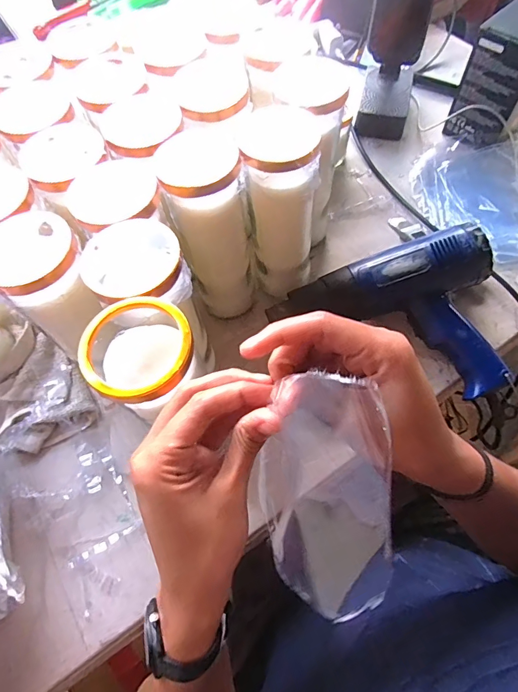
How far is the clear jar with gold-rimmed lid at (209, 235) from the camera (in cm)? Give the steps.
Opposite edges: (185, 130), (247, 311)
Physical span ≈ 20.4 cm
Apparent span = sqrt((247 - 185)^2 + (311 - 130)^2) = 191 px
Focal length ≈ 400 px
Depth = focal length * physical span / apparent span = 400 * 20.4 / 191 = 42.7 cm
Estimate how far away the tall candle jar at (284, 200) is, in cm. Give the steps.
Opposite edges: (279, 104), (279, 297)
Physical span ≈ 20.9 cm
Apparent span = 297 - 104 = 193 px
Depth = focal length * physical span / apparent span = 400 * 20.9 / 193 = 43.3 cm
